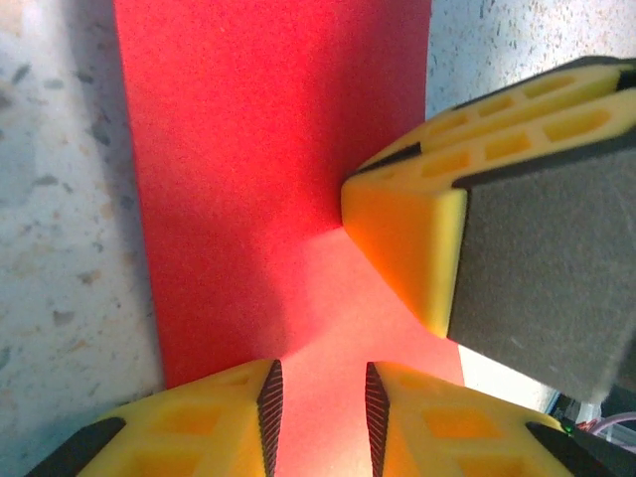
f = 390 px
> move needed by the fingertips to reach the red paper located at (258, 149), gripper frame
(in metres)
Left: 0.014 metres, up: 0.053 metres and forward: 0.012 metres
